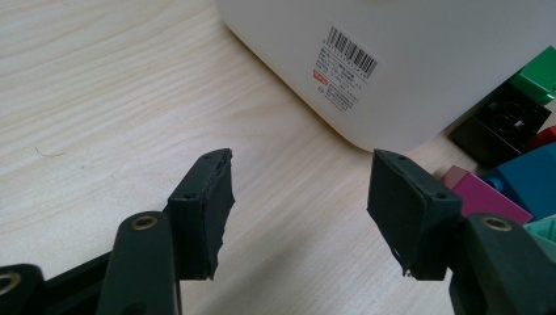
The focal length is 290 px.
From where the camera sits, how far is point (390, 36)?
3.94 inches

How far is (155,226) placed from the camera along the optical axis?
64mm

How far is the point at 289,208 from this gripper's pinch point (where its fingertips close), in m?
0.036

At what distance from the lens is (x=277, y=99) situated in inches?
6.94

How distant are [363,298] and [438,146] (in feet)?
0.345

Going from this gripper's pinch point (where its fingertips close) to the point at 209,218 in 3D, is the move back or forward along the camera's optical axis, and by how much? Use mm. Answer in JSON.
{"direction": "back", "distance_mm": 39}

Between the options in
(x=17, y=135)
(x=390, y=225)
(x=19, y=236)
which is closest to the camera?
(x=390, y=225)

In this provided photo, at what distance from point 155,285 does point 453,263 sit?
0.067 meters

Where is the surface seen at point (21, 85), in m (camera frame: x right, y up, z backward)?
(-0.142, 0.040, -0.157)

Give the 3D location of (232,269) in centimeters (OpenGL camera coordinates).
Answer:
(-2.0, -5.0, -12.7)

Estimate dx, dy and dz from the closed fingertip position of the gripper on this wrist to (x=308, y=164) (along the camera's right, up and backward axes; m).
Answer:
(0.007, 0.004, -0.044)

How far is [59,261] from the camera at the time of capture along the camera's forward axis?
0.119m

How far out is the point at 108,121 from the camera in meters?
0.154

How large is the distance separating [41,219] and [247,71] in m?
0.133

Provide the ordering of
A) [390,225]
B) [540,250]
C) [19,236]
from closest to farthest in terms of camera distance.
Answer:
[540,250] < [390,225] < [19,236]

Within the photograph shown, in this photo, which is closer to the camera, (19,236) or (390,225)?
(390,225)

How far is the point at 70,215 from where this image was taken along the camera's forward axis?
0.129 meters

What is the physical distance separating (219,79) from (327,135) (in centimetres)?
7.5

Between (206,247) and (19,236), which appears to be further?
(19,236)

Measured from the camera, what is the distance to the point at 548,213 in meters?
0.141

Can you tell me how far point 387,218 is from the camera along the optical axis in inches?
3.51

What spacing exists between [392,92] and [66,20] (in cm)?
20.7

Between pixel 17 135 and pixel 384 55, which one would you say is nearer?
pixel 384 55

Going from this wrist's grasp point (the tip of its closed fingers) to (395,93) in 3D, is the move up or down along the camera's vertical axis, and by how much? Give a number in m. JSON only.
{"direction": "up", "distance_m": 0.033}

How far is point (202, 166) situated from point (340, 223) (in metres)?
0.085

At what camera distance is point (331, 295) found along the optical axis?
127mm

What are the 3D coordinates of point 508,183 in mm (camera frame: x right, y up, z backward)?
(124, -14, -152)
